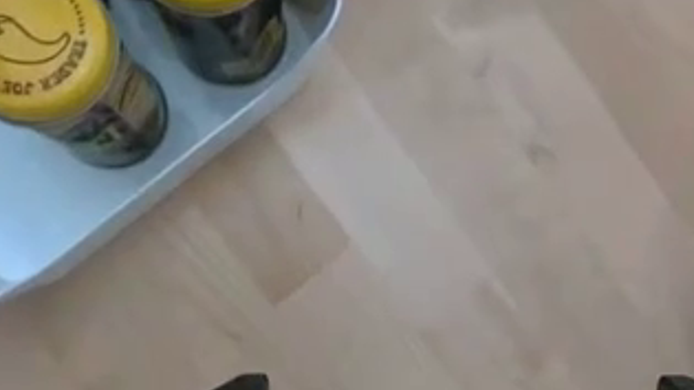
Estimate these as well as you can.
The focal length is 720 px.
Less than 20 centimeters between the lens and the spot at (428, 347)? no
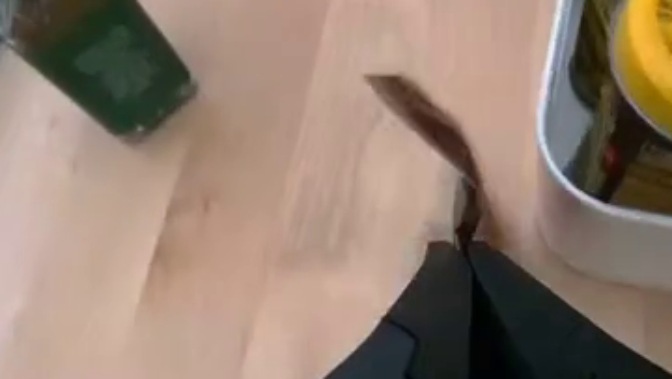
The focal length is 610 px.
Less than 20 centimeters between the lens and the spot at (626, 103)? yes
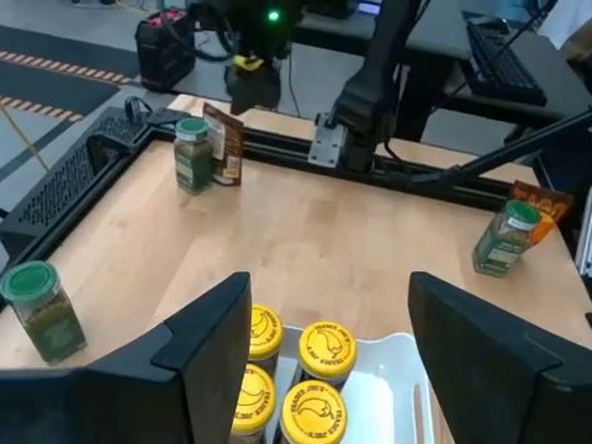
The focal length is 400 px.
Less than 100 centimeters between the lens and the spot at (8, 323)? yes
